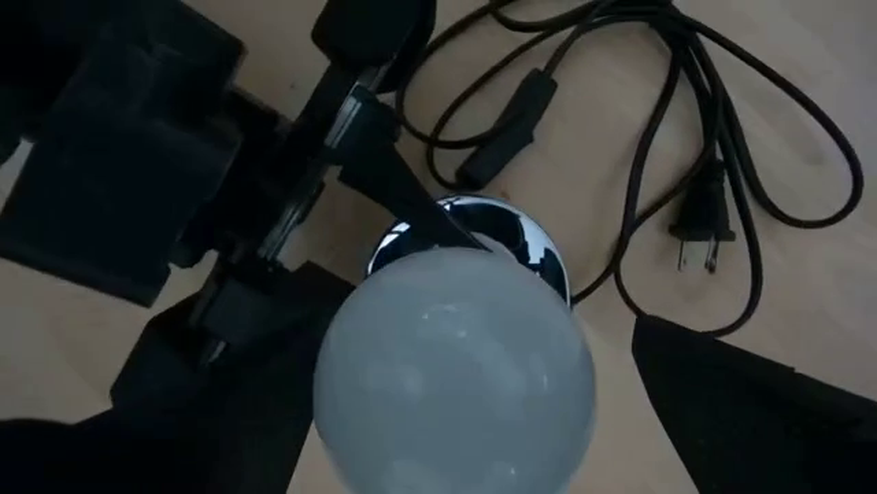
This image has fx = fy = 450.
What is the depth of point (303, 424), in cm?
8.9
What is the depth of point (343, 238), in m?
0.232
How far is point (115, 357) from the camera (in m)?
0.241
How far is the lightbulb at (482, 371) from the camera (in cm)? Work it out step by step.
Actual size ≈ 5.8 cm
Endpoints: (317, 371), (592, 371)
Apparent size = 592 - 317 = 275 px
Distance from the camera = focal length × actual size / apparent size = 450 × 5.8 / 275 = 9.5 cm
